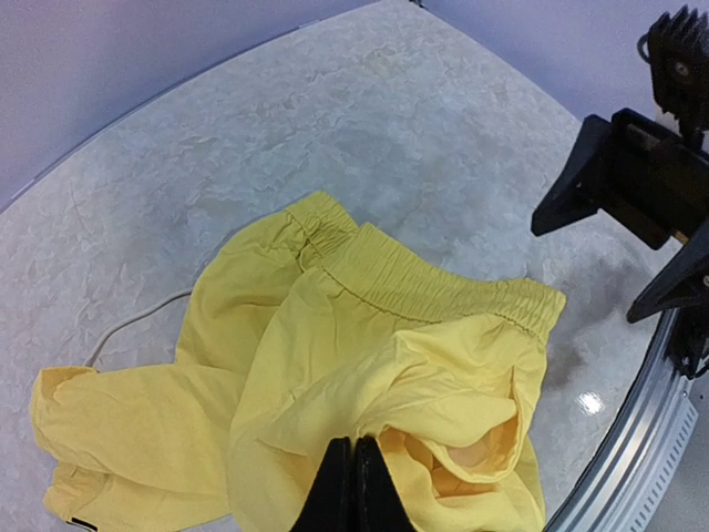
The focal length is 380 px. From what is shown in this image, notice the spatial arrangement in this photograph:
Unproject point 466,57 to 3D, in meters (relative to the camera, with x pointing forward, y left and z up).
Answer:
(0.554, -0.195, 0.344)

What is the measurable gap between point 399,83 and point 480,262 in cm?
28.5

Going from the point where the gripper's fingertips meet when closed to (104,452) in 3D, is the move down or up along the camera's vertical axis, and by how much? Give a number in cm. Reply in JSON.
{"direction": "down", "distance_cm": 10.2}

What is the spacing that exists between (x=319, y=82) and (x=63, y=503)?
0.574 m

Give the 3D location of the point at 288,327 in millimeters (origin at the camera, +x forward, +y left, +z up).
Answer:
(263, 45, -47)

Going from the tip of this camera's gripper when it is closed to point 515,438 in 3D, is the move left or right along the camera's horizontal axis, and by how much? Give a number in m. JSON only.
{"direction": "right", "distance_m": 0.067}

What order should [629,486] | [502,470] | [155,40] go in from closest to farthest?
1. [502,470]
2. [629,486]
3. [155,40]

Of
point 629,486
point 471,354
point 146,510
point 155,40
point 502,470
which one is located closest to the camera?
point 502,470

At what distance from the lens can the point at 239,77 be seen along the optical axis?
473mm

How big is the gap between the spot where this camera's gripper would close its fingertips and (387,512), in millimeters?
34

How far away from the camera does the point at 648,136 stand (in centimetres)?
16.4

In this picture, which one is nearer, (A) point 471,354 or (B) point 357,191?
(A) point 471,354

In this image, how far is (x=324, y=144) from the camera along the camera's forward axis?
0.435m

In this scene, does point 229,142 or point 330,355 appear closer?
point 330,355

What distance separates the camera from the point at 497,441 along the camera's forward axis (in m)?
0.132

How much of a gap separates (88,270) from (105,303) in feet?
0.154

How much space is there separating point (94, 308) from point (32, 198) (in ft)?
0.659

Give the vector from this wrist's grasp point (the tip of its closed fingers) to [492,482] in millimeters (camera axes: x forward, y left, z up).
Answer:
(24, -52, -29)

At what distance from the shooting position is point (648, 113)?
1.509 feet

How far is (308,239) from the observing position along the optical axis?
1.161 feet

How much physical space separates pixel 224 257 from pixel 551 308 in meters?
0.268

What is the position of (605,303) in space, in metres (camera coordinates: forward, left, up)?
(0.393, -0.314, -0.052)

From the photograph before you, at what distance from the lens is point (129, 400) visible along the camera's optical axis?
264 mm

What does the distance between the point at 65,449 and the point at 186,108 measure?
0.421m

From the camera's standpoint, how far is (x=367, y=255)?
0.261m

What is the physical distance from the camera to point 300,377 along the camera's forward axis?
0.782 ft

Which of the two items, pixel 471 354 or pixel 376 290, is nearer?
pixel 471 354
